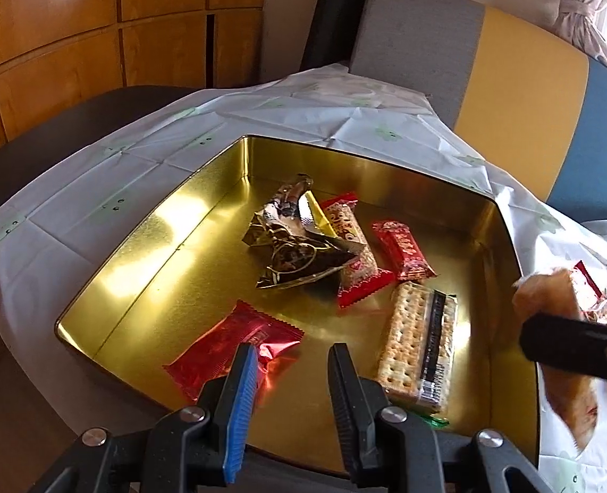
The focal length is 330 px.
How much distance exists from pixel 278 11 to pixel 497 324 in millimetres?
1451

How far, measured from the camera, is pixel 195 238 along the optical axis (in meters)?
0.28

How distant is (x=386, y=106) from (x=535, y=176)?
23.27 inches

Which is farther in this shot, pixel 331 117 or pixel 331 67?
pixel 331 67

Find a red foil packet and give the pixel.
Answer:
[230,351]

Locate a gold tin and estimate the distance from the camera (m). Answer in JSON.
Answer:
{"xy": [172, 266], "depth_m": 0.249}

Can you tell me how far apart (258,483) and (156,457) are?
0.12 m

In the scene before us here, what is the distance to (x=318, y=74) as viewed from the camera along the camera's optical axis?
799 millimetres

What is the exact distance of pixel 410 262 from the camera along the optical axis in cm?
24.9

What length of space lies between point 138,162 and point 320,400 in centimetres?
35.6

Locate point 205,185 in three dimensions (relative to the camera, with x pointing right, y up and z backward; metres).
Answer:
(-0.088, 0.056, -0.283)

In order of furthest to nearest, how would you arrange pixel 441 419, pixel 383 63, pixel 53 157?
pixel 383 63, pixel 53 157, pixel 441 419

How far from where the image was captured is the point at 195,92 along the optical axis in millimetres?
594

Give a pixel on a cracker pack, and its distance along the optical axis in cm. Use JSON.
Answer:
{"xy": [416, 346], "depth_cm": 18.8}

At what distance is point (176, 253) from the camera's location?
0.856 ft

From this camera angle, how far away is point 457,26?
29.20 inches

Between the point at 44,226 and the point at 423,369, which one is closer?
the point at 423,369

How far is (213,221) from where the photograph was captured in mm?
295

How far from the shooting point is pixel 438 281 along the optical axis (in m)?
0.27

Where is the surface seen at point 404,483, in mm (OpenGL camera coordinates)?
(22, -49, -52)
